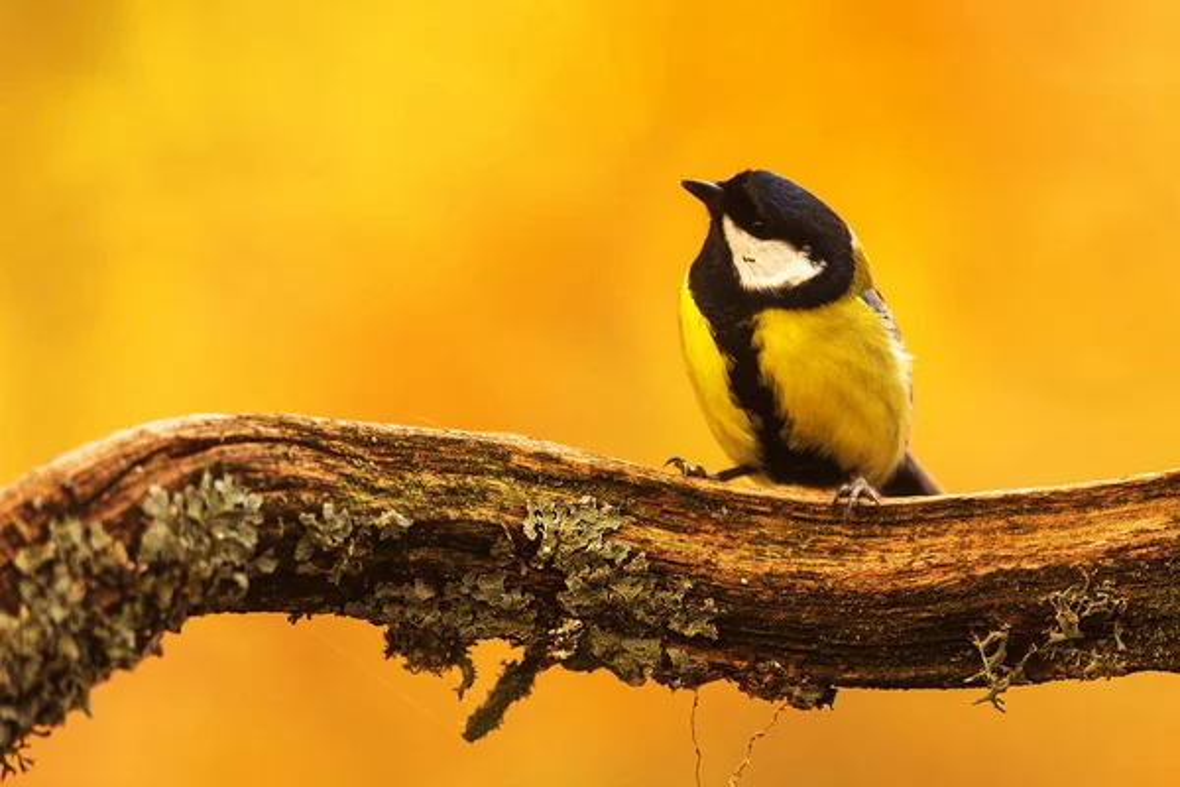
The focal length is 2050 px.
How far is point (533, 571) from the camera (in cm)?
40.8
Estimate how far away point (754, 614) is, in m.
0.413
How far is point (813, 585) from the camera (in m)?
0.415
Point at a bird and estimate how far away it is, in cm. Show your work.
Position in the image: (797, 347)
Opposite edges: (730, 178), (856, 508)
Size in pixels = √((856 - 730)² + (508 - 178)²) = 353 px
Real size ≈ 8.4 cm
Distance = focal length × real size / size in pixels = 2050 × 8.4 / 353 = 48.8 cm
